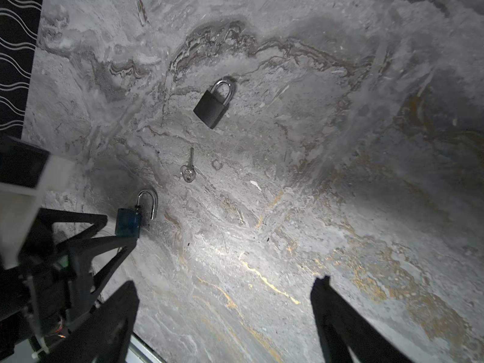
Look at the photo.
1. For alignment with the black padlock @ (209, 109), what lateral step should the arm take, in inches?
Left 0.6 inches.
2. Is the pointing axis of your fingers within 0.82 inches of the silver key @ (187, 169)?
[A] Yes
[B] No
B
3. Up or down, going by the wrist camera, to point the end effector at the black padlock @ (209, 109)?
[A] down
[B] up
B
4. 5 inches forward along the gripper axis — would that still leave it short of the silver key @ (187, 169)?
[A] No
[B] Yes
B
